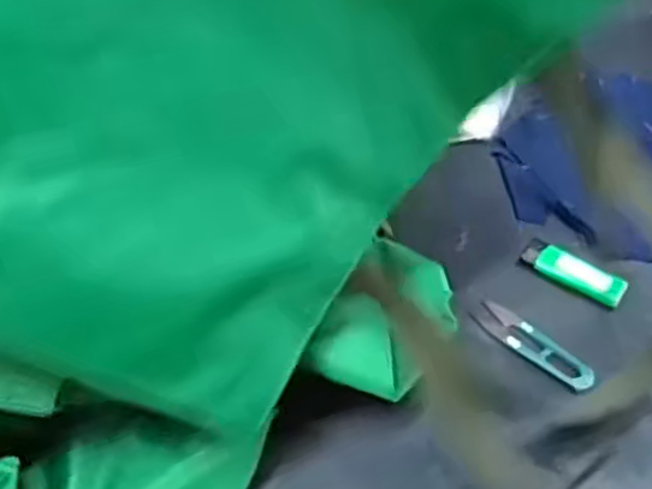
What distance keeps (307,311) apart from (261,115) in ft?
0.384

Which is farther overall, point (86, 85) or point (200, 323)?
point (200, 323)

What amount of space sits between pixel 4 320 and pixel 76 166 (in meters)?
0.084

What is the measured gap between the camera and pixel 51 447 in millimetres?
567

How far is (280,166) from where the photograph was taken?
1.481 ft

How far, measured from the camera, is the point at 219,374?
47.8 cm

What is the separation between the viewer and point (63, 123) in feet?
1.373

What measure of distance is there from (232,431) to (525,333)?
0.222 meters

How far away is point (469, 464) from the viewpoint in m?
0.530

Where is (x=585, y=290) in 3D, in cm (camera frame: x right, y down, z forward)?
(19.2, 3.3, 59.3)

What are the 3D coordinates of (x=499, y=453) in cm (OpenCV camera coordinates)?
(11.5, 14.0, 53.5)

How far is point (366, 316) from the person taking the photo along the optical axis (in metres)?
0.506

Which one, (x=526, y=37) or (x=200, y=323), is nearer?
(x=526, y=37)

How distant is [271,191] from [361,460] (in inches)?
7.97

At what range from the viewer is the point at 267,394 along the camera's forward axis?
49.0cm

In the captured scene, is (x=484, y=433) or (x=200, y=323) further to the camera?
(x=484, y=433)

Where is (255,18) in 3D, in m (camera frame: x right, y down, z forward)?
(-0.031, -0.106, 0.418)

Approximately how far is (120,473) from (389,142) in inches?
10.46

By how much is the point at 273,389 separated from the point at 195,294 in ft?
0.245

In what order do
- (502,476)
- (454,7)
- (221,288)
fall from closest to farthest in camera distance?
(454,7) < (221,288) < (502,476)

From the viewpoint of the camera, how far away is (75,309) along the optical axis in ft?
1.455

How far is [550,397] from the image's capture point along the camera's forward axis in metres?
0.560

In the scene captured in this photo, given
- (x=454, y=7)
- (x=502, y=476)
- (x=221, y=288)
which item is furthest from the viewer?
(x=502, y=476)
